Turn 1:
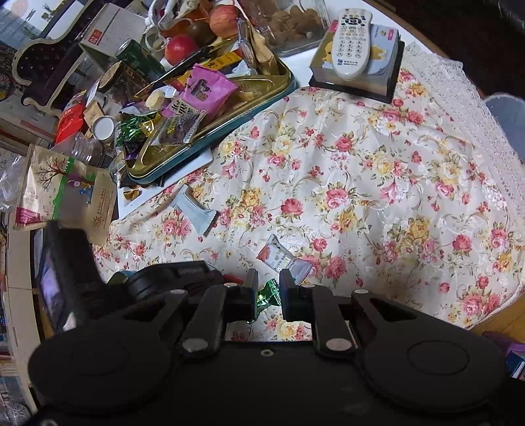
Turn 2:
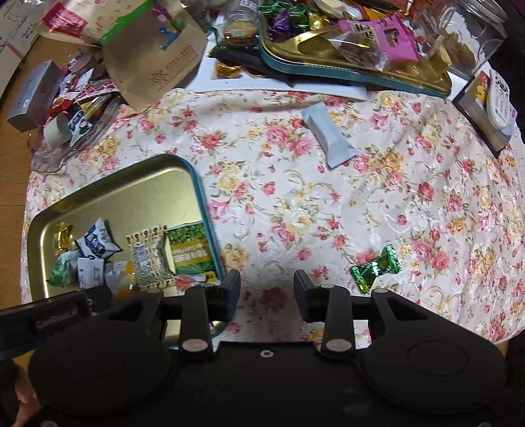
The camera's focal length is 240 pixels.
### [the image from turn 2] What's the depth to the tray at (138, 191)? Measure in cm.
27.1 centimetres

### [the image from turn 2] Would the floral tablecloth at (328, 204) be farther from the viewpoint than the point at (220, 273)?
yes

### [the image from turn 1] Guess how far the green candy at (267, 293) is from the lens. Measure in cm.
28.1 centimetres

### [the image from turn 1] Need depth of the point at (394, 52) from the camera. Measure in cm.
26.0 centimetres

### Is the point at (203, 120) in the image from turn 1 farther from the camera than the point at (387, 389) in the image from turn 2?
yes

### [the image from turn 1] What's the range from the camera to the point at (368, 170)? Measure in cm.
27.5 centimetres

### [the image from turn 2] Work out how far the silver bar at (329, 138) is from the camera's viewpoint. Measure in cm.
25.6 centimetres

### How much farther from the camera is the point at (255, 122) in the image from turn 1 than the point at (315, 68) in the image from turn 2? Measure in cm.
7.4 centimetres

